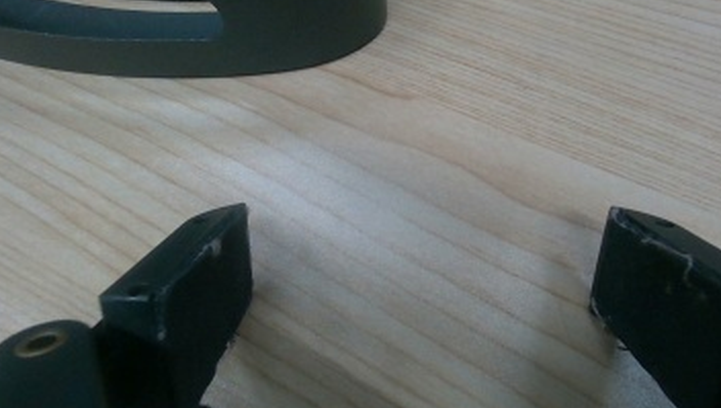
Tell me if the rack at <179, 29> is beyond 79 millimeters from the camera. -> Yes.
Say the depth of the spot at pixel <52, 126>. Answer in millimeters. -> 180 millimeters.
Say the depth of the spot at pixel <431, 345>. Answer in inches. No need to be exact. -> 5 inches.
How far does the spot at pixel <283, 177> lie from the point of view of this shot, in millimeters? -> 160 millimeters.
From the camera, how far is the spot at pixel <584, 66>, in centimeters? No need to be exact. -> 18 centimeters.
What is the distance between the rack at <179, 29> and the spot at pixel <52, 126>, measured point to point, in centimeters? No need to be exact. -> 6 centimeters.
